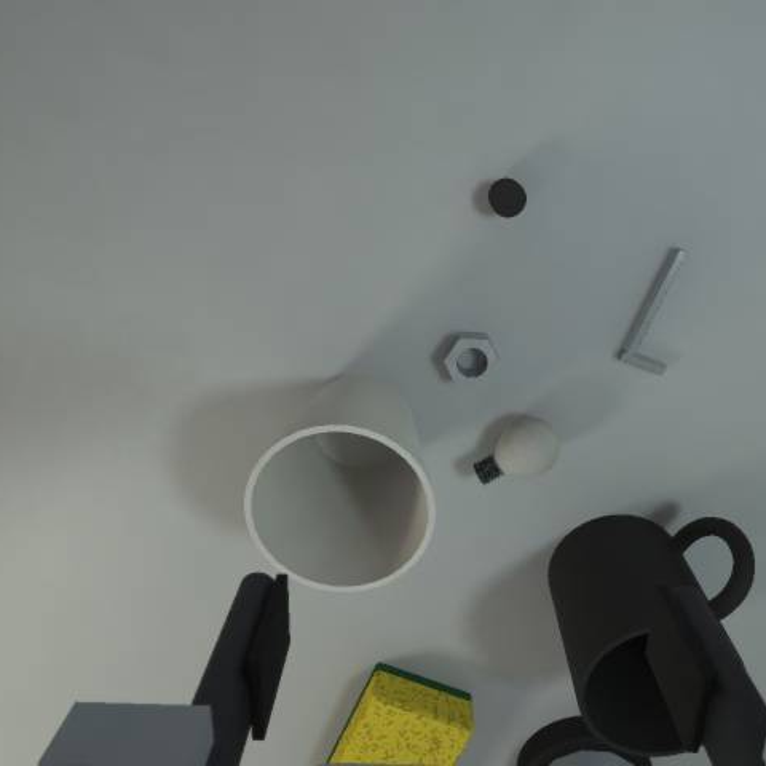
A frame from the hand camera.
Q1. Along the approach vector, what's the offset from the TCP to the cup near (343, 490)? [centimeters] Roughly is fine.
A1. 24 cm

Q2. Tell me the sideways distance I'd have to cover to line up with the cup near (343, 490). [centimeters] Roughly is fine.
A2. left: 5 cm

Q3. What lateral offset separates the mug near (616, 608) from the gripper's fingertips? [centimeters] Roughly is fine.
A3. right: 8 cm

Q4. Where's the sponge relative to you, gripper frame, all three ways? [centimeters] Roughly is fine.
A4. left: 2 cm, then down: 26 cm, then forward: 24 cm

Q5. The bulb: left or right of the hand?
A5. right

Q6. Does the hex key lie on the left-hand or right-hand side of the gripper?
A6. right

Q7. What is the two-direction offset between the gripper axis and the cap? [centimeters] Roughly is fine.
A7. right: 3 cm, then up: 5 cm

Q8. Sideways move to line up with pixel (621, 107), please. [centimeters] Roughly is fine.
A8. right: 8 cm

